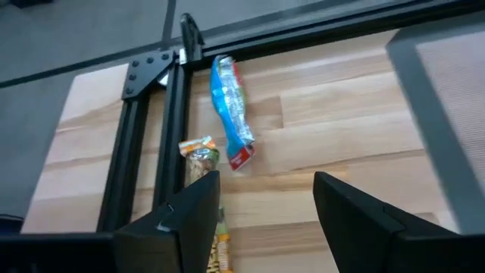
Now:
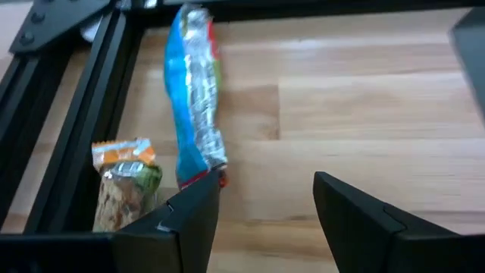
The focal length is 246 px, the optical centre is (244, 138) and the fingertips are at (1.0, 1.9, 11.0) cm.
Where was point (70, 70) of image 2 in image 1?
[151, 103]
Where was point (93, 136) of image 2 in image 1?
[178, 140]
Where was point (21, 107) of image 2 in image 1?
[134, 129]
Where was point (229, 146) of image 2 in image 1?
[254, 133]
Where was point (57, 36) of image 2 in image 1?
[146, 85]
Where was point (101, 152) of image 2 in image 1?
[184, 147]
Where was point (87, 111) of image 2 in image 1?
[172, 127]
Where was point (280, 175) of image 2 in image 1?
[286, 147]
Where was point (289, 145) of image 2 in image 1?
[289, 130]
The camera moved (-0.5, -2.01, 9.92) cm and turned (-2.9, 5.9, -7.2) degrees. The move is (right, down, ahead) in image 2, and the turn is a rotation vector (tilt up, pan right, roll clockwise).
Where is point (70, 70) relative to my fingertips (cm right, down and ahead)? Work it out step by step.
Same point in image 1: (151, 103)
Lens distortion: small
Without the rotation = (151, 103) rotated by (2.9, -5.9, 7.2) degrees = (126, 75)
Disparity in x = 126 − 70 = 56 px
Pixels from centre = 126 − 244 = -118 px
Depth = (focal length × move right − pixels from centre × move ahead) ÷ disparity = (246 × (-0.5) − (-118) × 9.92) ÷ 56 = (-123 − (-1170.56)) ÷ 56 = 1047.56 ÷ 56 = 18.7 cm
Right of the camera ≈ -13.4 cm
Down from the camera ≈ -5.3 cm
From the fingertips = (right, down, depth) − fingertips = (-13.4, -5.3, 18.7) − (1.0, 1.9, 11.0) = (-14.4, -7.2, 7.7) cm
Between the fingers? no
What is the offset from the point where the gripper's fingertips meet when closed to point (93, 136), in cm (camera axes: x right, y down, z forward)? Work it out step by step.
Same point in image 1: (178, 140)
Lens distortion: small
Without the rotation = (178, 140) rotated by (2.9, -5.9, 7.2) degrees = (151, 117)
Disparity in x = 151 − 93 = 58 px
Pixels from centre = 151 − 244 = -93 px
Depth = (focal length × move right − pixels from centre × move ahead) ÷ disparity = (246 × (-0.5) − (-93) × 9.92) ÷ 58 = (-123 − (-922.56)) ÷ 58 = 799.56 ÷ 58 = 13.8 cm
Right of the camera = (x − centre x) × depth ÷ focal length = (93 − 244) × 13.8 ÷ 246 = -8.5 cm
Down from the camera = (y − centre y) × depth ÷ focal length = (136 − 138) × 13.8 ÷ 246 = -0.1 cm
From the fingertips = (right, down, depth) − fingertips = (-8.5, -0.1, 13.8) − (1.0, 1.9, 11.0) = (-9.5, -2.0, 2.8) cm
Between the fingers? no
